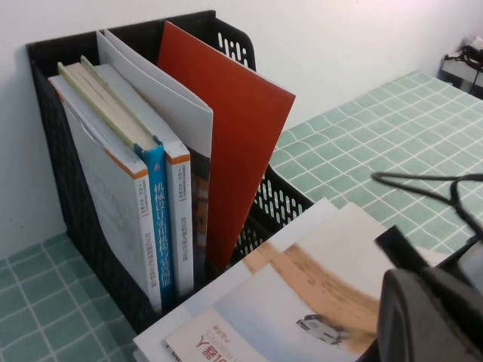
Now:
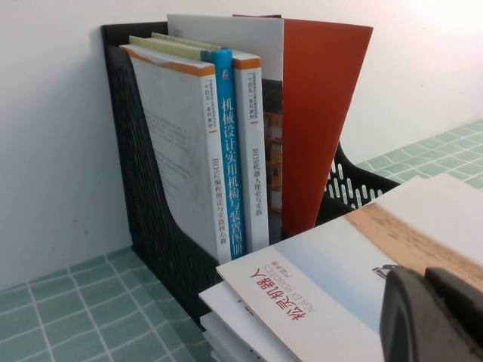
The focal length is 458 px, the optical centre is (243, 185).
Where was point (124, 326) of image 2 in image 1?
[66, 326]
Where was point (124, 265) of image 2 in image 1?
[61, 255]
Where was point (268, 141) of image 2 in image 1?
[196, 197]
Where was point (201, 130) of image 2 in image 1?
[135, 213]
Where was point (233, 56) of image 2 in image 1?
[165, 149]
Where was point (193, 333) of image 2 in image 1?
[126, 334]
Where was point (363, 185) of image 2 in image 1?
[280, 191]
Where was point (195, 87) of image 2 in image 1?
[130, 183]
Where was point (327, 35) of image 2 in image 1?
[255, 88]
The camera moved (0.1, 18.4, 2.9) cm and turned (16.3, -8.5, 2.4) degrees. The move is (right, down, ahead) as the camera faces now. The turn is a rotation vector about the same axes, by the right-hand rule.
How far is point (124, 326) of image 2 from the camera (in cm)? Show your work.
In image 1: (66, 326)
Lens distortion: small
With the camera's turn undone = (66, 326) rotated by (-16.3, 8.5, -2.4) degrees = (131, 483)
Shift in y = 483 - 326 = 157 px
Pixels from centre = 483 - 185 = 298 px
Depth = (focal length × move down - pixels from centre × move ahead) / shift = (458 × 18.4 - 298 × 2.9) / 157 = (8427.2 - 864.2) / 157 = 7563 / 157 = 48.2 cm
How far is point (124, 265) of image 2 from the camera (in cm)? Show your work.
In image 1: (61, 255)
Lens distortion: small
With the camera's turn undone = (61, 255) rotated by (-16.3, 8.5, -2.4) degrees = (130, 398)
Shift in y = 398 - 265 = 133 px
Pixels from centre = 398 - 185 = 213 px
Depth = (focal length × move down - pixels from centre × move ahead) / shift = (458 × 18.4 - 213 × 2.9) / 133 = (8427.2 - 617.7) / 133 = 7809.5 / 133 = 58.7 cm
